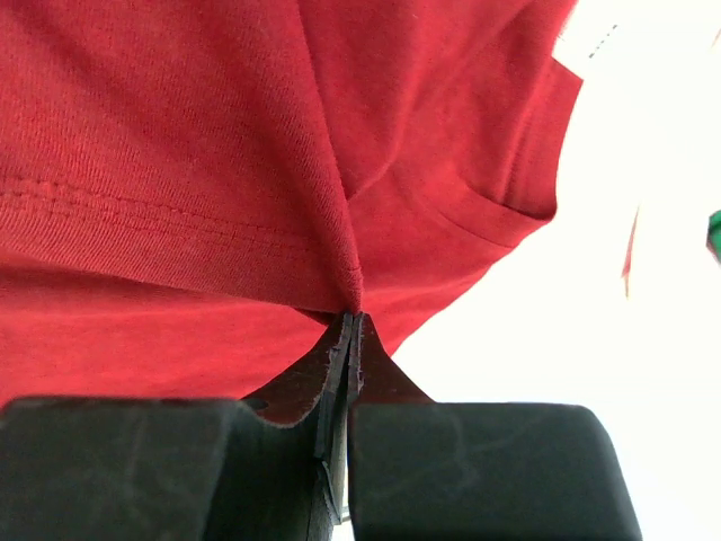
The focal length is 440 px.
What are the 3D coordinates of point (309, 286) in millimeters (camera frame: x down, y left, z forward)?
(6, 21, 151)

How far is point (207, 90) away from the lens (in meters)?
0.118

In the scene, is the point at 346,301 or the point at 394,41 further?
the point at 346,301

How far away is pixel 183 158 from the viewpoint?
0.413 ft

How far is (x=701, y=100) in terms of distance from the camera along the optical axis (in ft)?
0.792

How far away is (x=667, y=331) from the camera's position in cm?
37.7

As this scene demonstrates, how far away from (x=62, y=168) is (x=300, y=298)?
0.252ft

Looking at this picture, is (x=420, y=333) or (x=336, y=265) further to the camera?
(x=420, y=333)

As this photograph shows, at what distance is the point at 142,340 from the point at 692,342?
40.6cm

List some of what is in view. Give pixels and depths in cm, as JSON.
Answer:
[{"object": "red cloth", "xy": [225, 169], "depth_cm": 13.1}]

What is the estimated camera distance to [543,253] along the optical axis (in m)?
0.273

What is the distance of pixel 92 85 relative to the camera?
107 millimetres

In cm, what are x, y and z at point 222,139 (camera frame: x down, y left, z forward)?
(-3.7, 4.2, 12.6)

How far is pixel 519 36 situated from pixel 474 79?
21 millimetres

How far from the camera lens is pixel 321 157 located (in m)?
0.127

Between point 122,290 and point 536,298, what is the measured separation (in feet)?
0.834

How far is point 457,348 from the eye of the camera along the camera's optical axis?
294 mm

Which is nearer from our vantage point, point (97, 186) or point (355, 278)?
point (97, 186)
